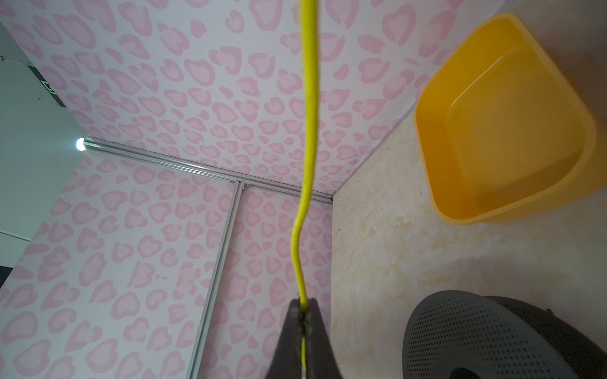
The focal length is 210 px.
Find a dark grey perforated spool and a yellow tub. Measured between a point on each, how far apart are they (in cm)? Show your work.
Dark grey perforated spool: pixel (464, 332), depth: about 23.3 cm
Yellow tub: pixel (513, 142), depth: about 27.8 cm
Difference across the image: about 22.7 cm
Depth difference = 27.8 - 23.3 = 4.5 cm
Straight-line distance = sqrt(difference across the image^2 + depth difference^2) = sqrt(22.7^2 + 4.5^2) = 23.1 cm
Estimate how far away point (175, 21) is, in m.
0.438
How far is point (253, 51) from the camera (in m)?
0.468
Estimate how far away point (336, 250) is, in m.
0.749
